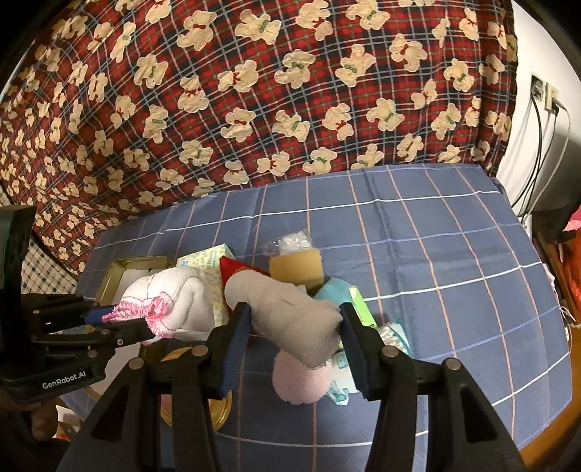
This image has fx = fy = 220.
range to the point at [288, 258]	272 millimeters
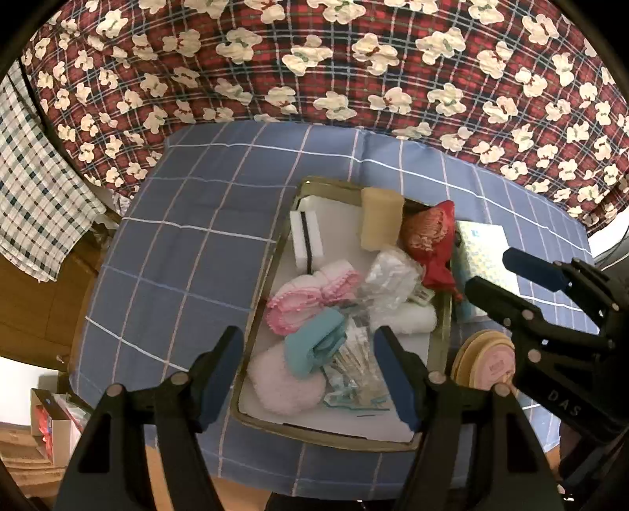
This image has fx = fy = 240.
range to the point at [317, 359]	205 millimeters
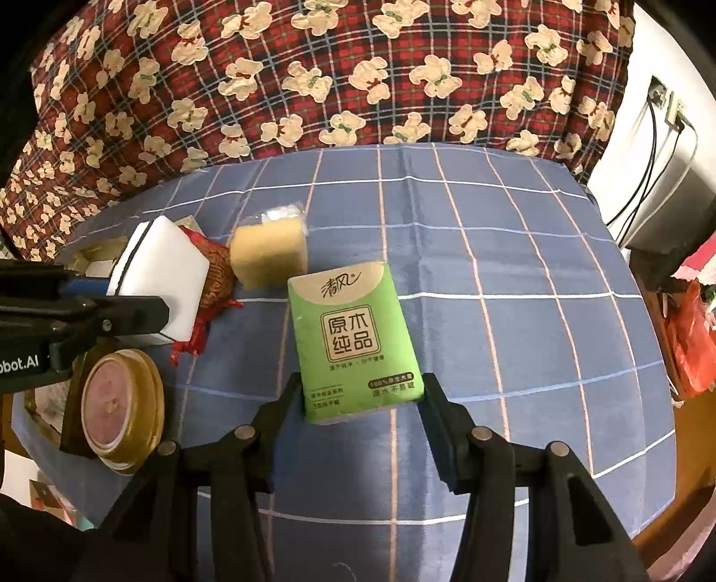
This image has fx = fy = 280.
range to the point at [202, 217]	329 millimeters
